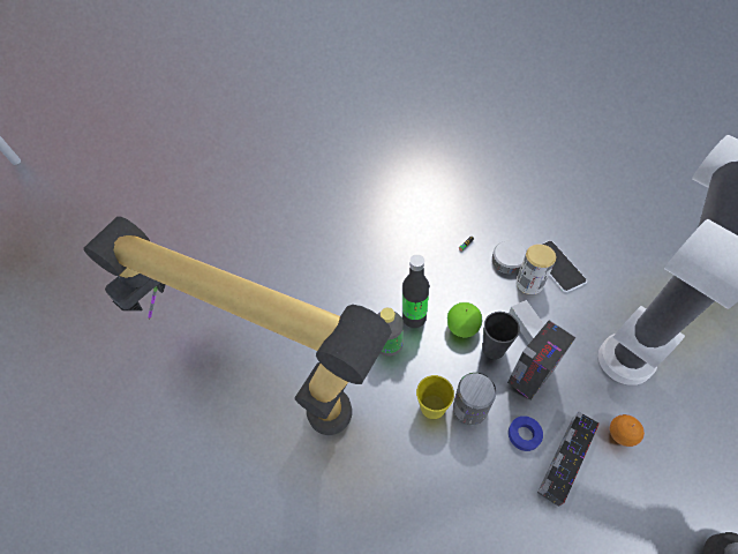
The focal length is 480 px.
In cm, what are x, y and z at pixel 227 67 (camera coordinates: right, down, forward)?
(-52.6, -78.0, 177.9)

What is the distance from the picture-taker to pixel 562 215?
1.296 meters

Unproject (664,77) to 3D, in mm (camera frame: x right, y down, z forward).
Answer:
(993, -667, 1603)

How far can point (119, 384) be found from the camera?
42.91 inches

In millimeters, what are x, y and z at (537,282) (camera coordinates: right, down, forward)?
(394, 12, 1113)

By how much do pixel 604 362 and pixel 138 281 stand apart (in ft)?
3.200

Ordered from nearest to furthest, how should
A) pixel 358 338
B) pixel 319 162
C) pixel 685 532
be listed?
pixel 358 338, pixel 685 532, pixel 319 162

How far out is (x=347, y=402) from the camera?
3.287 ft

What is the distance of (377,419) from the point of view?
3.324 ft

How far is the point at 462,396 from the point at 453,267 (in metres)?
0.397

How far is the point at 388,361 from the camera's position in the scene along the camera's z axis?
108.5 cm

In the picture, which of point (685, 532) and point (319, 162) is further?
point (319, 162)

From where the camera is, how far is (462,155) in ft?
4.751

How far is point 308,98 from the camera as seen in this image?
5.401 ft

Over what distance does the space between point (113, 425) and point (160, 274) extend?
0.481 metres

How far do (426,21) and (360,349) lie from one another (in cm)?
170.3

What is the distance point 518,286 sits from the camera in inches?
45.99

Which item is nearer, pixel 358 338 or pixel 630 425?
pixel 358 338

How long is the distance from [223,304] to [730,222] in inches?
28.81

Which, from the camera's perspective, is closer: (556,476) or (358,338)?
(358,338)

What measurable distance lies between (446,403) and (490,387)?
113mm

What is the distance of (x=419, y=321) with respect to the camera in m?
1.106

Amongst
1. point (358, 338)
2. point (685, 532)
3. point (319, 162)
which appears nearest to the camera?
point (358, 338)
